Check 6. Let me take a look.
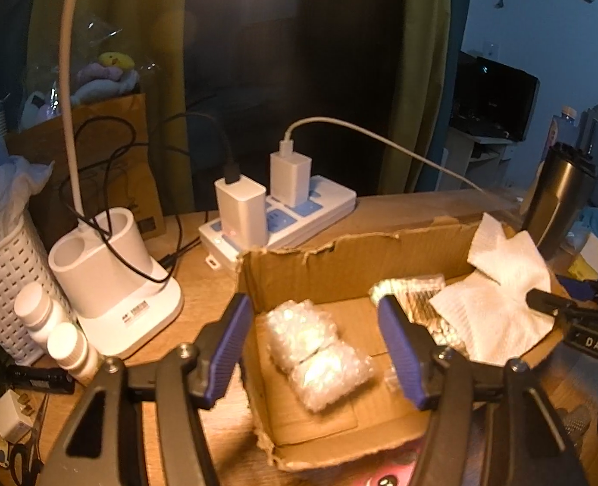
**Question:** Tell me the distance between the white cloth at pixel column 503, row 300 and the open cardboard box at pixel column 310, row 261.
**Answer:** 6.9 inches

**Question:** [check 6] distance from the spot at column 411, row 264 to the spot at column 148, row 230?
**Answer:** 11.3 inches

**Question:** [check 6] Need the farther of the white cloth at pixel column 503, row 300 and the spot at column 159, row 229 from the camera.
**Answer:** the spot at column 159, row 229

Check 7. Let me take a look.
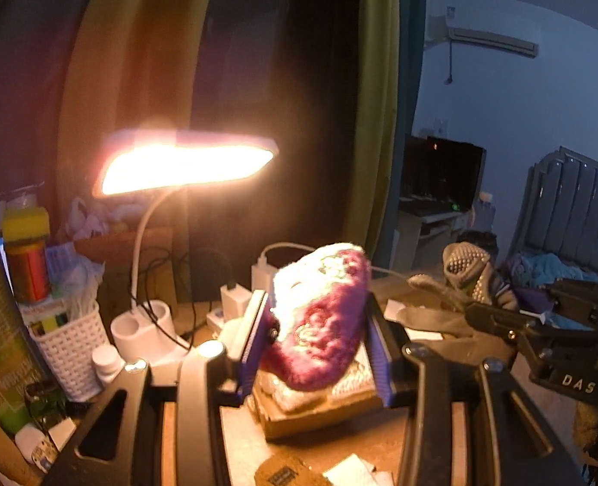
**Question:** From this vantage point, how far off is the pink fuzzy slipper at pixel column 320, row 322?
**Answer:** 3.9 inches

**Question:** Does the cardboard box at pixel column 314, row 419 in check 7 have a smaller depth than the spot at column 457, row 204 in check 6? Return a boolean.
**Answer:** true

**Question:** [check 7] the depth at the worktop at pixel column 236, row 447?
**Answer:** 8.5 inches

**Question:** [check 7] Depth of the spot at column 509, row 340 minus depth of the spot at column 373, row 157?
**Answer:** -31.7 inches

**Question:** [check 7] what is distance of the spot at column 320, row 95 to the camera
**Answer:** 34.5 inches

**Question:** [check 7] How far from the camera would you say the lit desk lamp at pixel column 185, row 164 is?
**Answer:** 6.0 inches

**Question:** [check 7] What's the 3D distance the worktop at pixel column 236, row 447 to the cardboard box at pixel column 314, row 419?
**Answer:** 3.7 inches

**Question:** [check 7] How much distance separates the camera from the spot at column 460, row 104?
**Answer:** 62.9 inches

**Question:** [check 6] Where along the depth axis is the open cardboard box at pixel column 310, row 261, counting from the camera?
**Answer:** 7.4 inches

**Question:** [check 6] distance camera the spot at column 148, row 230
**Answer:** 10.9 inches

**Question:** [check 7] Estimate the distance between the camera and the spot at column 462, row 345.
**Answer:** 5.4 inches

